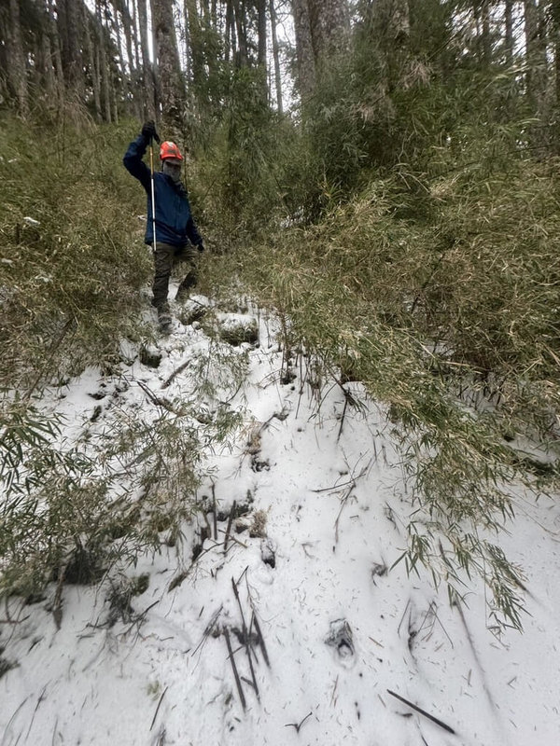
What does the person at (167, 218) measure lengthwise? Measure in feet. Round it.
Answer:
6 feet
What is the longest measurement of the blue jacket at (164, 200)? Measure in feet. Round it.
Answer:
3 feet
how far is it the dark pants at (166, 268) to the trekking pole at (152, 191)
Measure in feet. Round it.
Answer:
2 feet
